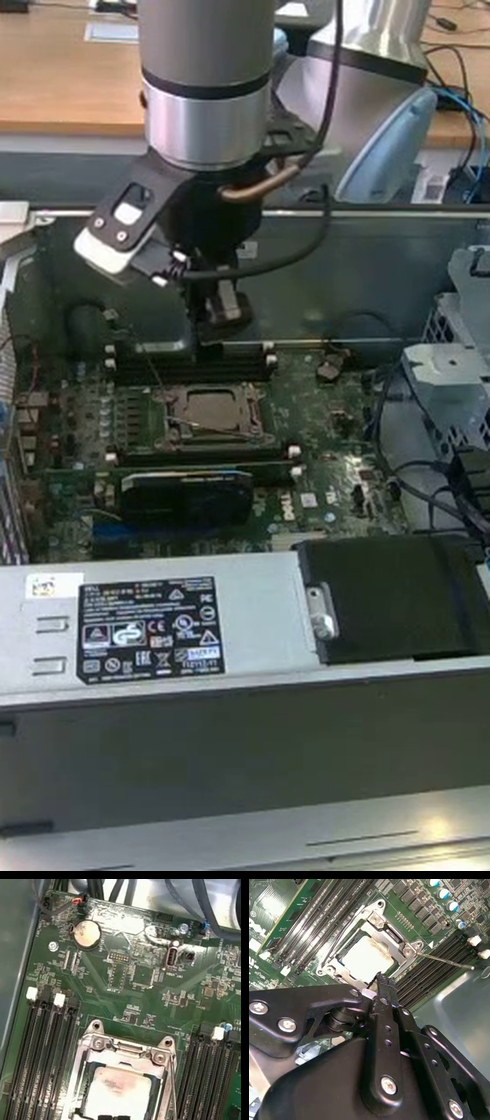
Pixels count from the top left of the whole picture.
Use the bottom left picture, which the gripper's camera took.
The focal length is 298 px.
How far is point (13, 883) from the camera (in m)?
0.174
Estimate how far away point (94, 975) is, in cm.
22.8
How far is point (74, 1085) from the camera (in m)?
0.224
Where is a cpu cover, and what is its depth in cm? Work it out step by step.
Position in the image: (119, 1049)
Endpoints: (68, 1083), (169, 1104)
Span in pixels = √((169 - 68)² + (1104 - 1083)²) = 103 px
Physical span ≈ 7.7 cm
Distance from the camera = focal length · physical span / span in pixels = 298 · 7.7 / 103 = 22.3 cm
